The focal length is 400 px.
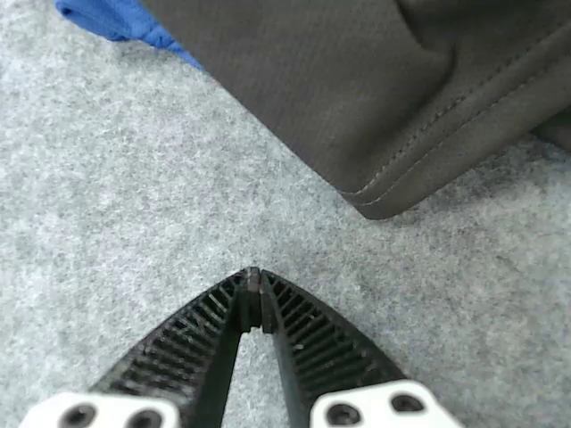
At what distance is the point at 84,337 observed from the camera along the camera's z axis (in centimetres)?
14.0

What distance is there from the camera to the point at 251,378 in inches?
5.18

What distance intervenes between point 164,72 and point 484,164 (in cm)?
11.3

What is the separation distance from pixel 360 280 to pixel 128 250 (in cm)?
8.0

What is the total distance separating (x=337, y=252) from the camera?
13.2cm

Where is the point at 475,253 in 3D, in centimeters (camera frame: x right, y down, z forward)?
(6.2, 1.3, 12.6)

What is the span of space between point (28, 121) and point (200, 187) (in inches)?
2.84

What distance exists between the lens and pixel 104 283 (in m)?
0.14

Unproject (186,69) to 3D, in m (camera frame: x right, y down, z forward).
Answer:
(-0.032, -0.050, 0.146)

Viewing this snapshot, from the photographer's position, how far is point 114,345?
0.14 m

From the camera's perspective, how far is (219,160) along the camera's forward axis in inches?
5.53

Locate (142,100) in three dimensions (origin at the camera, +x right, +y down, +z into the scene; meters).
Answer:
(-0.048, -0.040, 0.147)

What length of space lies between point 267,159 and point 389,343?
0.07 meters

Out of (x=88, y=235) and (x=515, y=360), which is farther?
(x=88, y=235)

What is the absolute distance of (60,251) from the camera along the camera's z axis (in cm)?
14.5

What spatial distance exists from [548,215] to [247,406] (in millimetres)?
111

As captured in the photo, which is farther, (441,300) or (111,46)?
(111,46)

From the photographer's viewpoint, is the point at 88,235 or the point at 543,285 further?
the point at 88,235

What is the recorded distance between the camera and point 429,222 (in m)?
0.13

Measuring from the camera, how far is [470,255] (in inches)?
4.97
